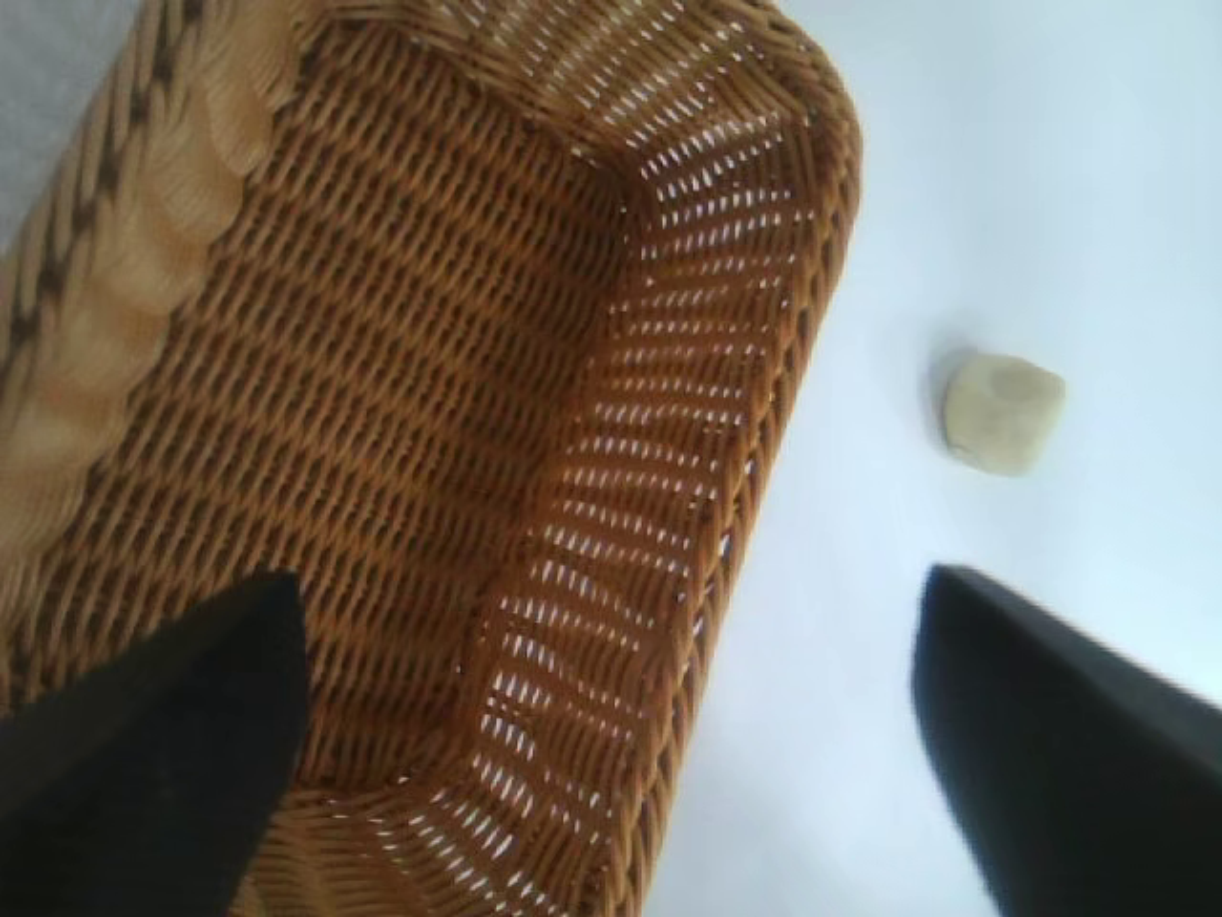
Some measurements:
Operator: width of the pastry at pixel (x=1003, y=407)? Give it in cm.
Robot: 5.1 cm
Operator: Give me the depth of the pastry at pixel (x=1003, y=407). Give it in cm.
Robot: 48.0 cm
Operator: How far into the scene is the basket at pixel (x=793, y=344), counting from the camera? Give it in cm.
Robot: 29.2 cm
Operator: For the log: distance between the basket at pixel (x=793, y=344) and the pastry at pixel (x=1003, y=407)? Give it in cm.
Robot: 23.0 cm
